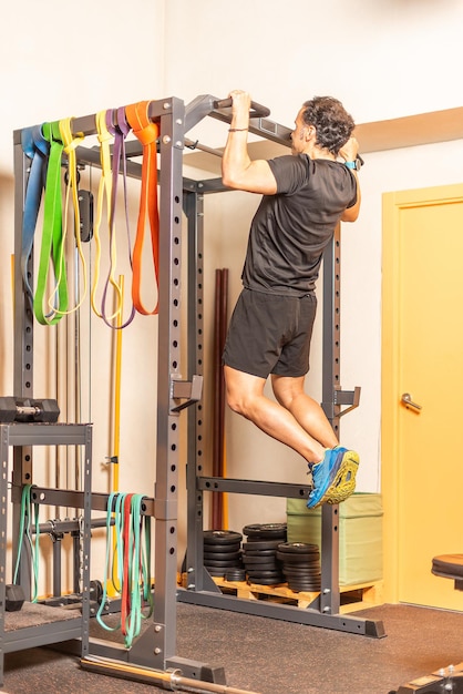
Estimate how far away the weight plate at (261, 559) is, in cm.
469.1
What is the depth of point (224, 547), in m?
4.879
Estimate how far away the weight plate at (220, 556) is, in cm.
488.7
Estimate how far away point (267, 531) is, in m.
4.793
